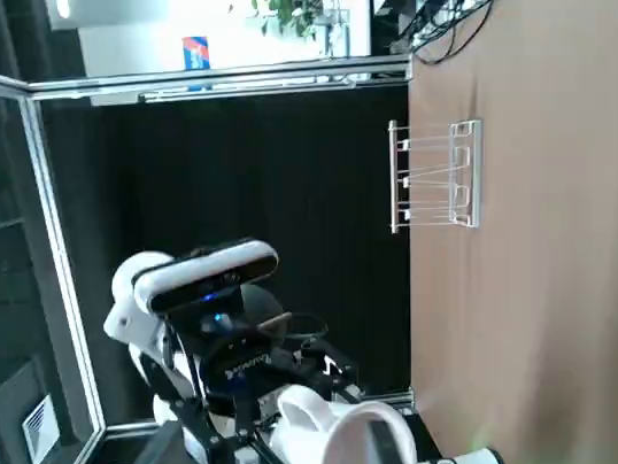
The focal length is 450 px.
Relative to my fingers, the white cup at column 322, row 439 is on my right.
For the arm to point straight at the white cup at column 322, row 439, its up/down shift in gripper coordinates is 0.03 meters down.
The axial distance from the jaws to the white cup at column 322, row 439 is 0.06 meters.
